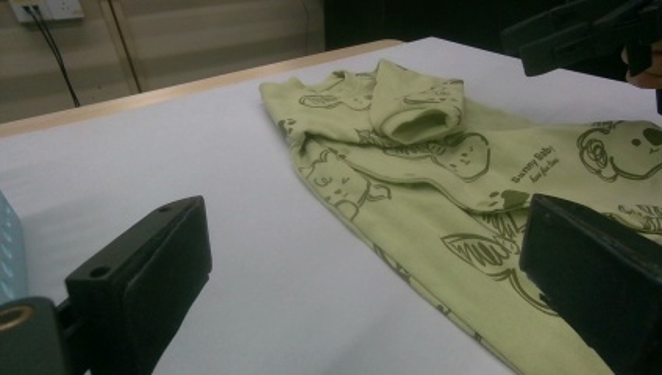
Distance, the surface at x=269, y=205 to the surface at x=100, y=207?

4.6 inches.

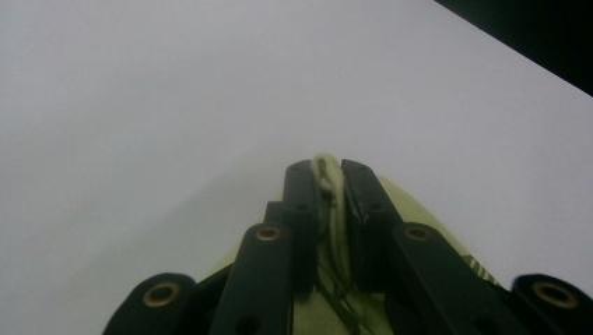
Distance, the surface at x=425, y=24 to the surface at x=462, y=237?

7.4 inches.

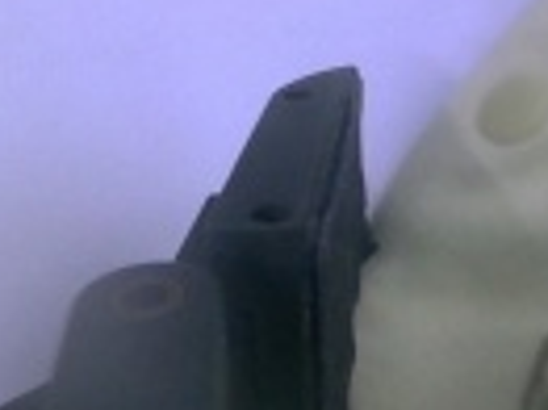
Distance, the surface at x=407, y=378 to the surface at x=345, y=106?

1.0 inches.

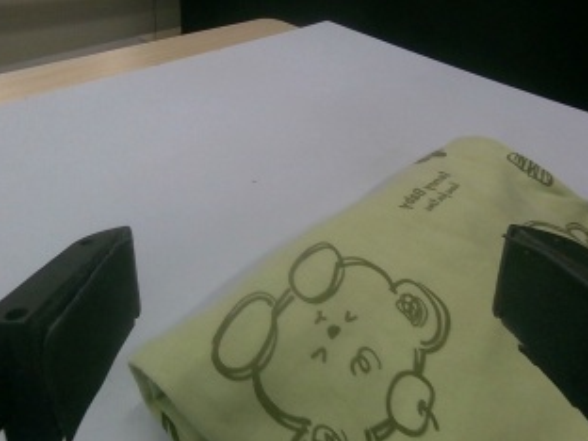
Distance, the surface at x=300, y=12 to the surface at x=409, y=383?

41.7 inches.

